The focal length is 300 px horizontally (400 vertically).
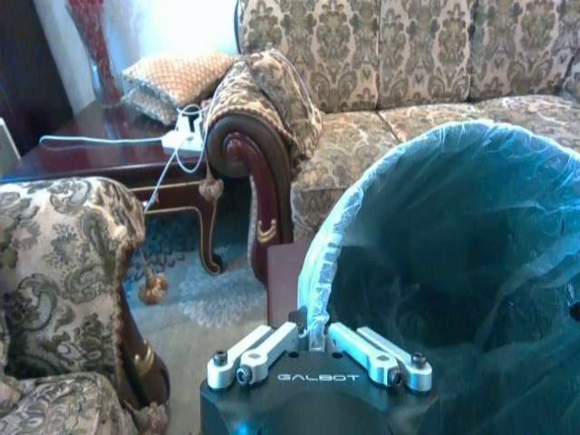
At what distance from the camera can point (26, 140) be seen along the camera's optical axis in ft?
5.043

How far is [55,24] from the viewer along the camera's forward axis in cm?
169.6

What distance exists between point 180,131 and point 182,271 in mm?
559

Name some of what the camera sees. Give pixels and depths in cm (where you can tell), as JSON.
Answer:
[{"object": "trash bin", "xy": [452, 253]}, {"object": "side table", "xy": [109, 150], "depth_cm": 129.5}]

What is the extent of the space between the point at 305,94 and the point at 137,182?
794mm

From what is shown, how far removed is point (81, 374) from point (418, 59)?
1750 millimetres

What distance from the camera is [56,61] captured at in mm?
1768

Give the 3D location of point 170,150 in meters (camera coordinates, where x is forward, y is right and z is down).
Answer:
(1.243, -0.517, -0.222)

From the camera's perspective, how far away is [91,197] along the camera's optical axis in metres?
0.709

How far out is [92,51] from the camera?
1580 millimetres

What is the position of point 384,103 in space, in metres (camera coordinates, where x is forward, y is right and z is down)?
(1.638, 0.512, -0.490)

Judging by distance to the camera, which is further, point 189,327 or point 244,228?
point 244,228

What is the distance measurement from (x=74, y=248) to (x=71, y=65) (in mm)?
1607

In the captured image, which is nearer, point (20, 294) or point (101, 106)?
point (20, 294)

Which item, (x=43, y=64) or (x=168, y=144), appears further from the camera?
(x=43, y=64)

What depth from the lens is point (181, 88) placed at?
1.349 meters

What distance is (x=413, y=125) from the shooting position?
56.68 inches

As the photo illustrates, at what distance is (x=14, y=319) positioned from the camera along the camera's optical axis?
0.644 metres
